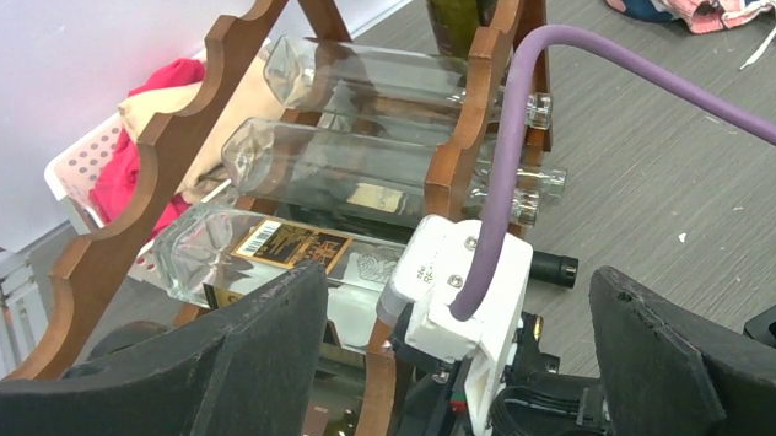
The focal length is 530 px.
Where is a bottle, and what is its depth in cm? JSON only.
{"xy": [391, 87], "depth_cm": 46.4}
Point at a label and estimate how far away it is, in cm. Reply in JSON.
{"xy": [283, 242], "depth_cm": 37.2}
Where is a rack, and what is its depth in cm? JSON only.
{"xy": [91, 267], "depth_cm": 31.3}
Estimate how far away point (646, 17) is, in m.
0.67
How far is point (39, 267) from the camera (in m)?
0.66
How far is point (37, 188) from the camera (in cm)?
65.1
